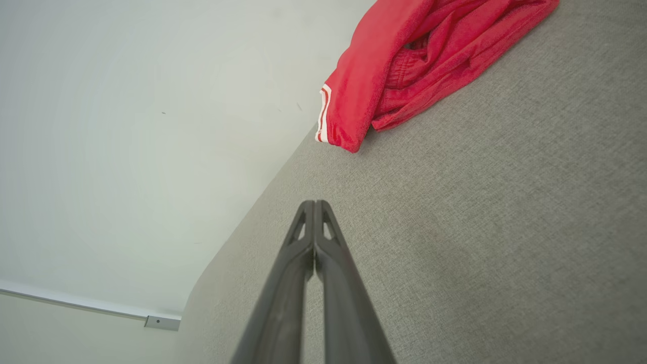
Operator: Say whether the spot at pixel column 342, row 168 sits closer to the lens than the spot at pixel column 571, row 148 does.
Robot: no
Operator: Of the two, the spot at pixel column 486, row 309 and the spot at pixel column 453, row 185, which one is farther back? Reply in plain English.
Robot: In terms of distance to the camera, between the spot at pixel column 486, row 309 and the spot at pixel column 453, row 185 the larger belongs to the spot at pixel column 453, row 185.
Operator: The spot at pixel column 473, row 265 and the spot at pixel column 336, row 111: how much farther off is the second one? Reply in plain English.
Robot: Subtracting the depth of the spot at pixel column 473, row 265 from that of the spot at pixel column 336, row 111 gives 10.7 centimetres.
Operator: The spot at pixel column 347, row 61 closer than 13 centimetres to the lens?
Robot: no
